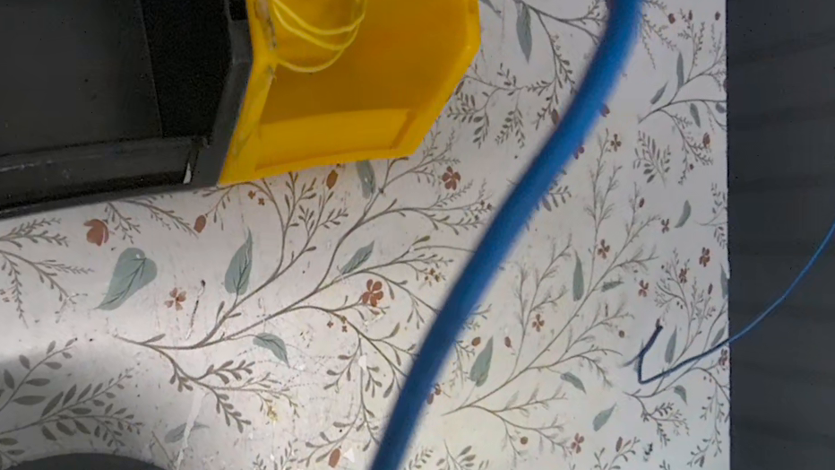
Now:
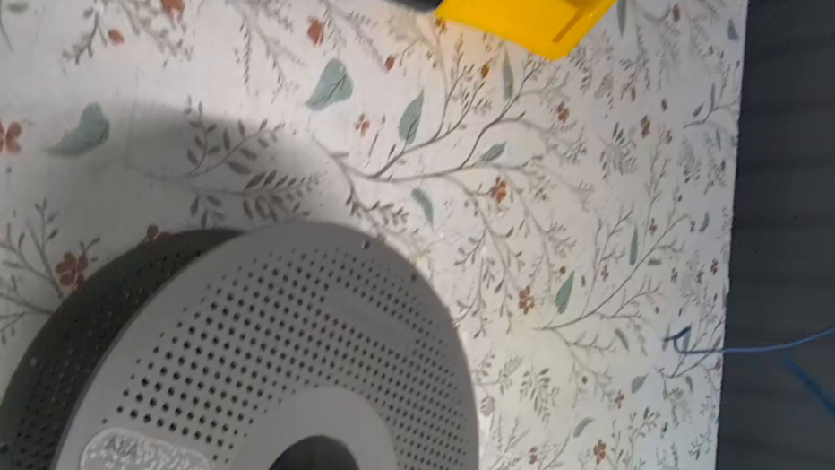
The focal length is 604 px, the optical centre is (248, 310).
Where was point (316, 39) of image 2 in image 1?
[100, 239]
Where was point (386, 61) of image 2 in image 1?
[195, 223]
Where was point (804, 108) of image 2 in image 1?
[812, 47]
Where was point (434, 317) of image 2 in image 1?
out of view
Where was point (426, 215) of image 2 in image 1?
[278, 355]
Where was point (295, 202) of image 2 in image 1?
[105, 405]
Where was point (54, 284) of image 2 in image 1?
out of view
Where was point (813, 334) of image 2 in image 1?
out of view
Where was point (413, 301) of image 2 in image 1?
out of view
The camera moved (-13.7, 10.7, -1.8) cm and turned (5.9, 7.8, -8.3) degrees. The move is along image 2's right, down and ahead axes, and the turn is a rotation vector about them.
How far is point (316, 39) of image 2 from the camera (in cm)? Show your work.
Match in image 1: (100, 239)
Lens distortion: small, but non-square pixels can throw off triangulation
Depth by eye ~ 29.1 cm
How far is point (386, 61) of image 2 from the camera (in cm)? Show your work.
Match in image 1: (195, 223)
Lens distortion: small, but non-square pixels can throw off triangulation
Depth by eye ~ 31.9 cm
